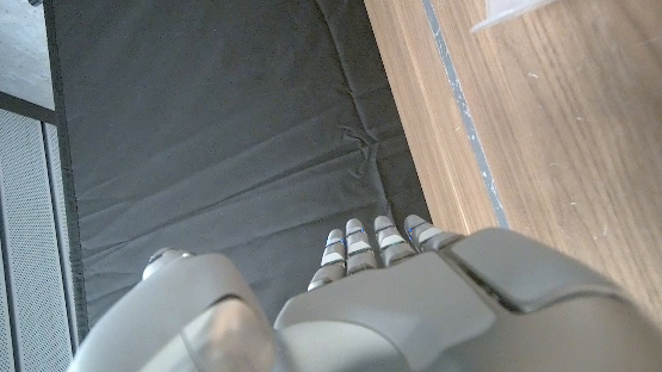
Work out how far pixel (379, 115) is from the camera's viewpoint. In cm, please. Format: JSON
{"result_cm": 57.6}

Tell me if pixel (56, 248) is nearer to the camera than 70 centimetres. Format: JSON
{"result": false}

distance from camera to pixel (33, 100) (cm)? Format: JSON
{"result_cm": 128.6}

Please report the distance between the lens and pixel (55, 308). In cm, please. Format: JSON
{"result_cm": 108.8}

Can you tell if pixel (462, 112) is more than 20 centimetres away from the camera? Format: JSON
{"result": true}

